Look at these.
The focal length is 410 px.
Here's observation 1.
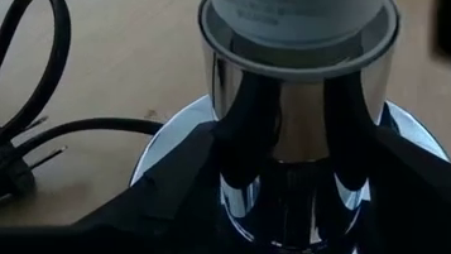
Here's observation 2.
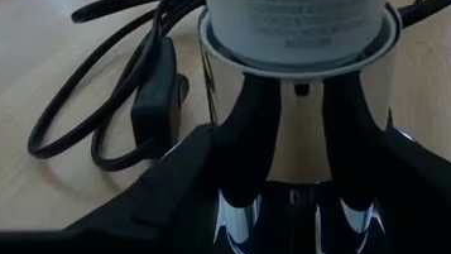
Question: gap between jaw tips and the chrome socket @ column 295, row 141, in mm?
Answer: 29 millimetres.

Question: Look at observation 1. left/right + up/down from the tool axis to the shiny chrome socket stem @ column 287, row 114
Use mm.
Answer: Left: 4 millimetres / up: 21 millimetres.

